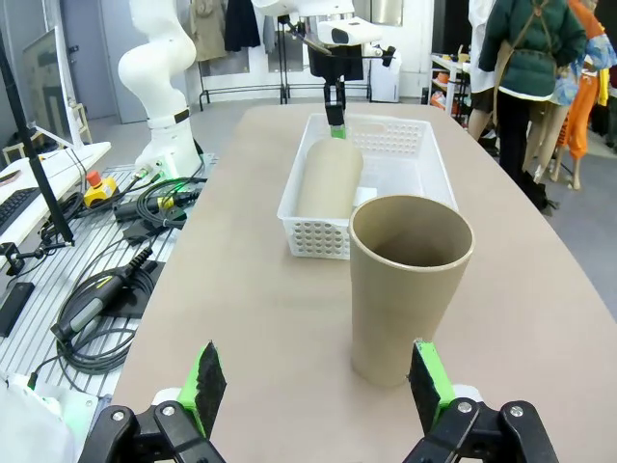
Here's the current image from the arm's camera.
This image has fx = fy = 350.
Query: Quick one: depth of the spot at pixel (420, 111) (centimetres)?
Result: Roughly 92.6 cm.
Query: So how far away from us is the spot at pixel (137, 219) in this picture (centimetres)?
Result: Its depth is about 78.5 cm.
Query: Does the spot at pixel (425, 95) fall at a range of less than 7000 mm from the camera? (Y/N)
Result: Y
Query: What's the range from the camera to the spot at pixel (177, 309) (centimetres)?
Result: About 38.2 cm from the camera.
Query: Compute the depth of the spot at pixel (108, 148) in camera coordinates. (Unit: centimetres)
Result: 107.5 cm from the camera.
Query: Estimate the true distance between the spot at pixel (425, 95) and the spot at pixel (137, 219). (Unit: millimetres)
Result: Roughly 3354 mm in a straight line.
